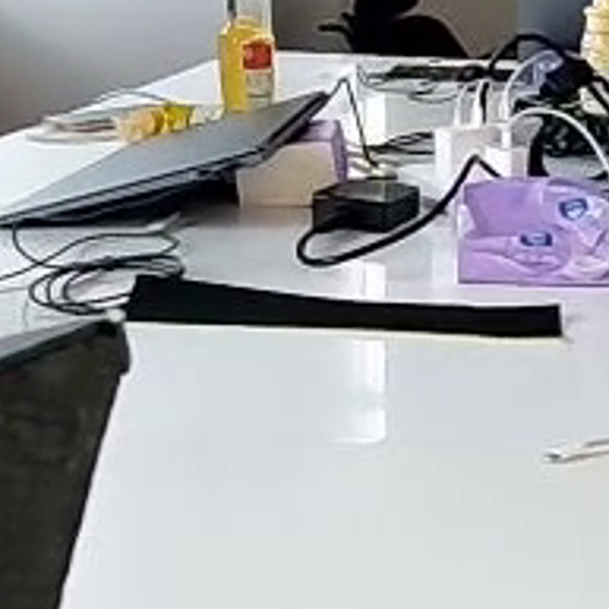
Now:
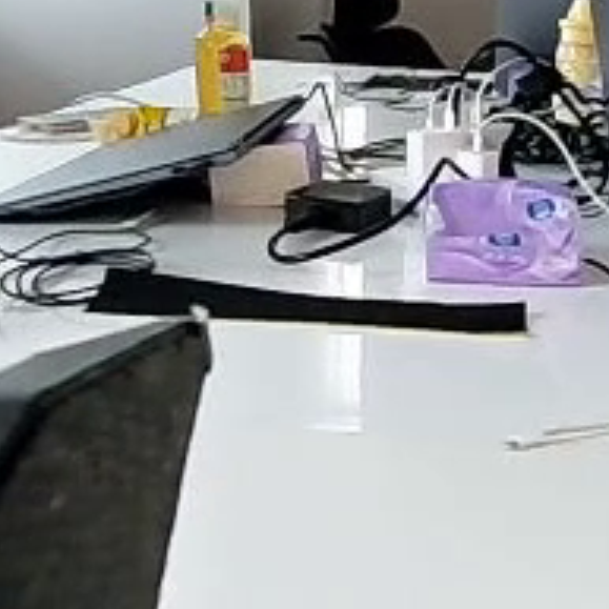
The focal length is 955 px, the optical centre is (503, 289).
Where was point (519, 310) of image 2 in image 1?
[553, 313]
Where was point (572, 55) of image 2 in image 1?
[599, 43]
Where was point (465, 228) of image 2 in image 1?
[496, 229]
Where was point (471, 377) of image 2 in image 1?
[504, 384]
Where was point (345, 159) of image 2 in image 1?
[370, 154]
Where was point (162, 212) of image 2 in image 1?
[189, 215]
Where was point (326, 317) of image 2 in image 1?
[352, 322]
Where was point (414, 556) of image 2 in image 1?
[457, 580]
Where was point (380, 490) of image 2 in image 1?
[419, 508]
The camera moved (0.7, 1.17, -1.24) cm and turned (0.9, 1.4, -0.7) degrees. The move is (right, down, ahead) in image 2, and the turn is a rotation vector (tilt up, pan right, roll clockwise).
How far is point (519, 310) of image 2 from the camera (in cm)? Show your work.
Match in image 1: (553, 313)
Lens distortion: small
Without the rotation = (553, 313) rotated by (-0.9, -1.4, 0.7) degrees = (529, 328)
Disparity in y = 328 - 310 = 18 px
Pixels from centre = 328 - 289 = 39 px
Depth = (focal length * move down - pixels from centre * move ahead) / disparity = (955 * 1.17 - 39 * (-1.24)) / 18 = (1117.35 - (-48.36)) / 18 = 1165.71 / 18 = 64.8 cm
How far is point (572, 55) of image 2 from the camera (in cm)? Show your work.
Match in image 1: (599, 43)
Lens distortion: small
Without the rotation = (599, 43) rotated by (-0.9, -1.4, 0.7) degrees = (578, 60)
Disparity in x = 578 - 572 = 6 px, too small to triangulate
Depth ~ 133.9 cm
